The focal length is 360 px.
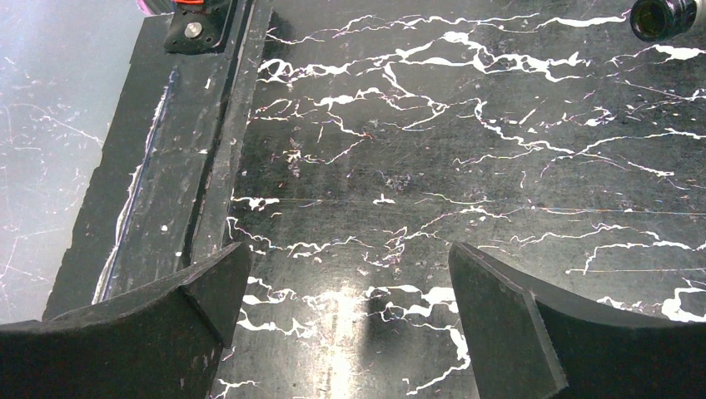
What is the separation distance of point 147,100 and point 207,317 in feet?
1.113

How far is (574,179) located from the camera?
254mm

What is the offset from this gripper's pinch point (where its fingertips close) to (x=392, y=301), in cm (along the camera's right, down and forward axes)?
(2.9, 5.0, 10.5)

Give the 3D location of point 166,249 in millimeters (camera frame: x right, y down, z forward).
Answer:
(-162, 40, 310)

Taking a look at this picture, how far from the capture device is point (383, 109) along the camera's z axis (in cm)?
30.5

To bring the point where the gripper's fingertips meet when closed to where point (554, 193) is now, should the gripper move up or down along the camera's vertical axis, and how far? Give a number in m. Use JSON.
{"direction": "up", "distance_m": 0.026}

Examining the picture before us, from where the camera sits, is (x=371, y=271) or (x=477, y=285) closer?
(x=477, y=285)

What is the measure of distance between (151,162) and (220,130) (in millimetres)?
73

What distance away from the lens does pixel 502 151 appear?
271mm

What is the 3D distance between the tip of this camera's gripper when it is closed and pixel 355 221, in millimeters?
130

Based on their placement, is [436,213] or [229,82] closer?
[436,213]

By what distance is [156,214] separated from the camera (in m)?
0.323

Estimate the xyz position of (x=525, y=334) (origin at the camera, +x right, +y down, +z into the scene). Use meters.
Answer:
(0.040, 0.031, 0.083)

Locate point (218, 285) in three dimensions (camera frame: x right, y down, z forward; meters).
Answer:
(-0.043, 0.026, 0.115)

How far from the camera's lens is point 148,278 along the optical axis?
305 mm

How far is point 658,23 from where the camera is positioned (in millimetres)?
192

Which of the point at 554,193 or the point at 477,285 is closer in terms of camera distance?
the point at 477,285

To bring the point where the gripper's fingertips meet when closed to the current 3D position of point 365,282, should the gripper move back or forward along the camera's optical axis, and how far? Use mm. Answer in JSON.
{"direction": "forward", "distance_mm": 113}

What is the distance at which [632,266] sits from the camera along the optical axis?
0.229m

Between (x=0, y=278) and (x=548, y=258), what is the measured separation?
18.47 inches

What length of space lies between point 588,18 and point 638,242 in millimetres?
186

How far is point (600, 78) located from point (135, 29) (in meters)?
0.470

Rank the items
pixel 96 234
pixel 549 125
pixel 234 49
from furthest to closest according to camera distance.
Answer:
pixel 234 49 → pixel 96 234 → pixel 549 125

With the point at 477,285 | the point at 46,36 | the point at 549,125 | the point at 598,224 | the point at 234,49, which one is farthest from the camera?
the point at 46,36

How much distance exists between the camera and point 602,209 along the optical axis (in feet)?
0.799

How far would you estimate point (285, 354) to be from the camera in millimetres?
258

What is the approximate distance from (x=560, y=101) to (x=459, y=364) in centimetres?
20.8
